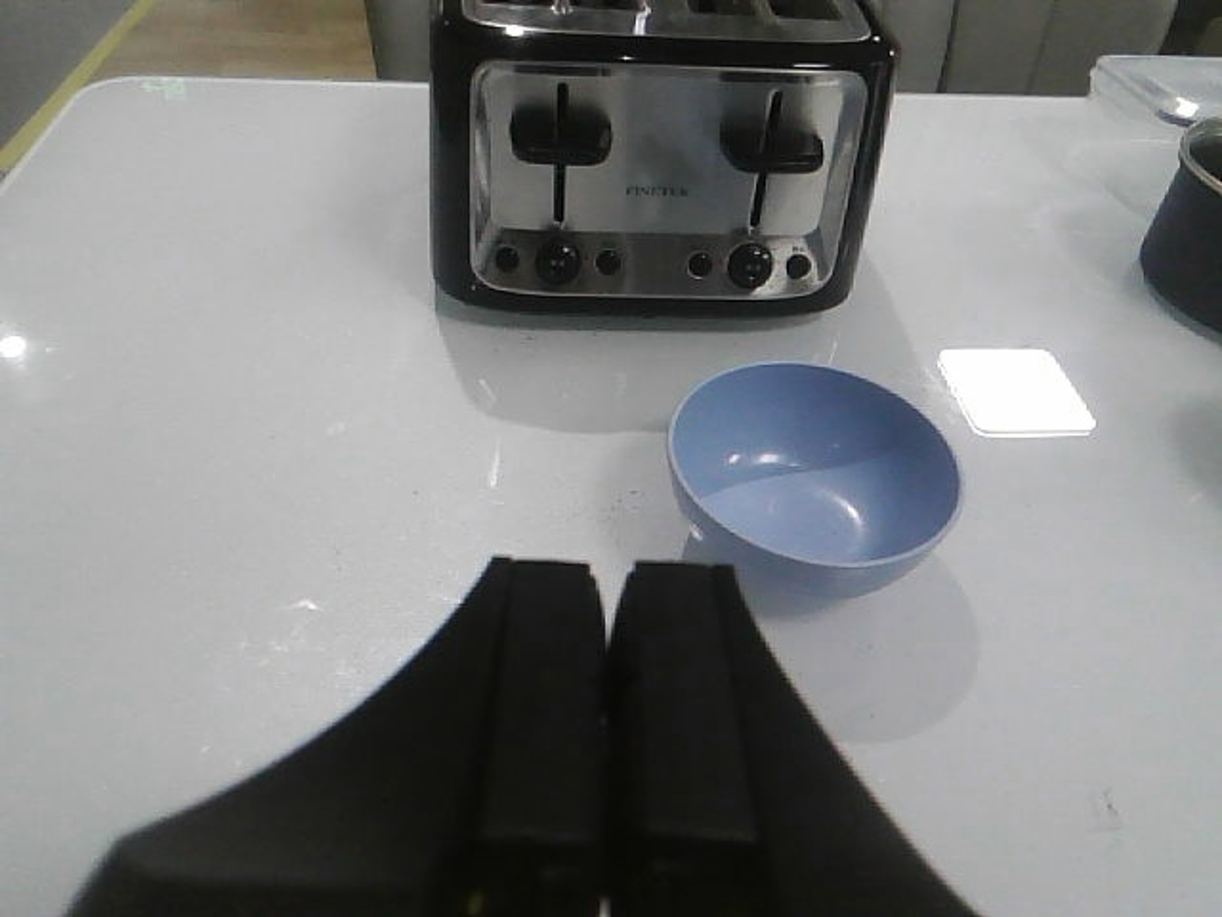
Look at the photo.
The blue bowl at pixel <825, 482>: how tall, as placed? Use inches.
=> It stands 2.3 inches high.
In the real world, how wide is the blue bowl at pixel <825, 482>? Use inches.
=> That'd be about 5.2 inches.
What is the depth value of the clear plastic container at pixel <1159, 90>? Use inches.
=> It's 29.0 inches away.
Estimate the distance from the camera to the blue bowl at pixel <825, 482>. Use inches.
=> Roughly 19.1 inches.
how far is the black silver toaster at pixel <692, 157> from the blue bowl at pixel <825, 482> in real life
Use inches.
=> It's about 7.7 inches.
